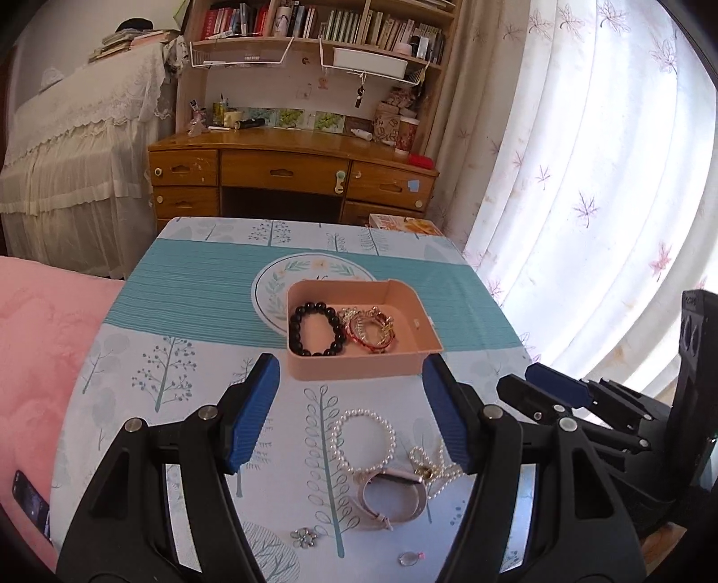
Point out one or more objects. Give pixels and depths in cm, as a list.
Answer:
- patterned tablecloth (188, 292): 36.5 cm

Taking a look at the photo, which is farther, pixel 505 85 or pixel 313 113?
pixel 313 113

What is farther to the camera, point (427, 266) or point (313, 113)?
point (313, 113)

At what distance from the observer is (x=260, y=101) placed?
1.199 metres

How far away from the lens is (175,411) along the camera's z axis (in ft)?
0.745

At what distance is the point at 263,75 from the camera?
3.635 ft

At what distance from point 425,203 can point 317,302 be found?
856 millimetres

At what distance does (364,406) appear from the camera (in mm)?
284

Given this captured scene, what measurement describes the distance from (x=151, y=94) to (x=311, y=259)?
1.144 metres

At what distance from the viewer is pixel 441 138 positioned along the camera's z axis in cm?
103.7

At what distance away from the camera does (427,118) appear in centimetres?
112.3

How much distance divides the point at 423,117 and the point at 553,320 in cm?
114.9

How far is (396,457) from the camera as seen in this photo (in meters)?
0.241

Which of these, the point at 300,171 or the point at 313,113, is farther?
the point at 313,113

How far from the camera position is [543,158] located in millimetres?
491

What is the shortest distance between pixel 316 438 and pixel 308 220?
97.3cm

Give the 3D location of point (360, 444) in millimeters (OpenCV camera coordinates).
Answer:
(9, 167, 248)

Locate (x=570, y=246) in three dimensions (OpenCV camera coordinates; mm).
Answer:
(436, -70, 422)
